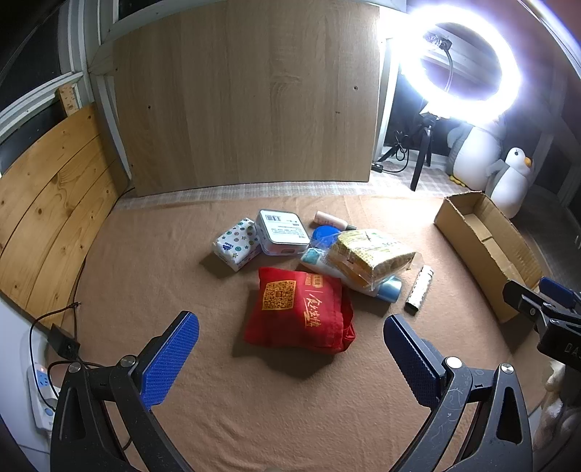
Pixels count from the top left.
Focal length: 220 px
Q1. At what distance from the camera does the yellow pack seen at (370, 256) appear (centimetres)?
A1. Approx. 25.2 cm.

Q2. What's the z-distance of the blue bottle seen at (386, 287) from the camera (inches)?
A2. Approx. 10.6 in.

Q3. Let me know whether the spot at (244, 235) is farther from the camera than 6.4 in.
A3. Yes.

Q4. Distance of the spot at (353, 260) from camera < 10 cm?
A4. No.

